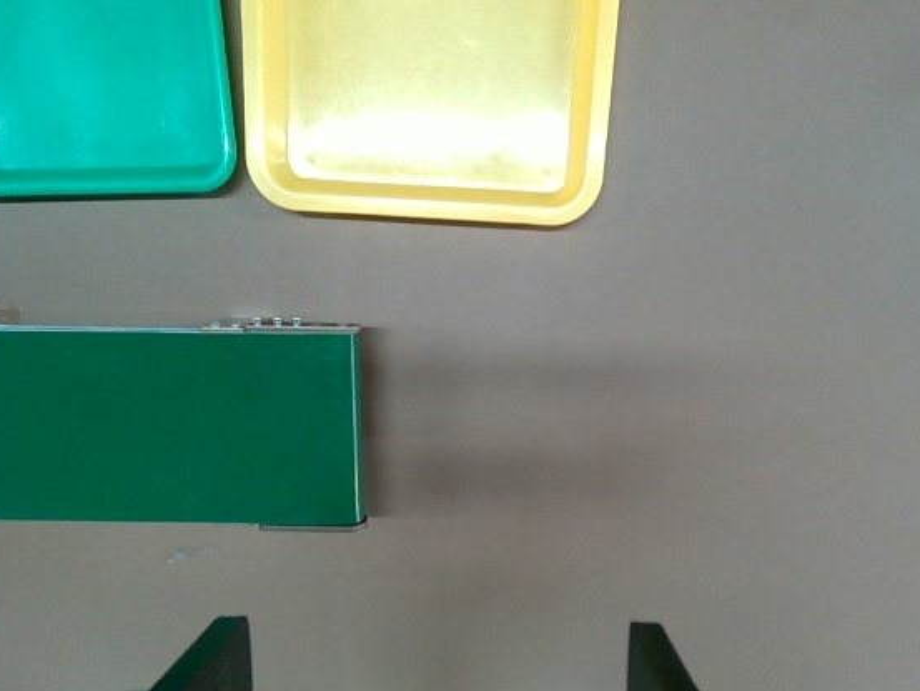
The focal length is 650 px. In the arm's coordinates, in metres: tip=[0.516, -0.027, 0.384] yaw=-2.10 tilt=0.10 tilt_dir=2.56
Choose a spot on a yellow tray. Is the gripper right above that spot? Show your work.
Yellow tray: at (430, 109)
Spot straight below the gripper: (473, 373)
Offset right in the picture ≈ -0.031 m
Offset up in the picture ≈ 0.207 m
Picture right, in the arm's axes = (cos(yaw), sin(yaw)) = (cos(-2.10), sin(-2.10)) = (-0.505, -0.863)
Picture up, in the arm's axes = (-sin(yaw), cos(yaw)) = (0.863, -0.505)
Move = offset right × picture right + offset up × picture up = -0.031 × (-0.505, -0.863) + 0.207 × (0.863, -0.505) = (0.194, -0.078) m
Target = tip + move = (0.516, -0.027) + (0.194, -0.078) = (0.710, -0.105) m
Distance to move = √(0.194² + (-0.078)²) = 0.209 m
Lined up (within 0.02 m)? 0.209 ≥ 0.02, so no
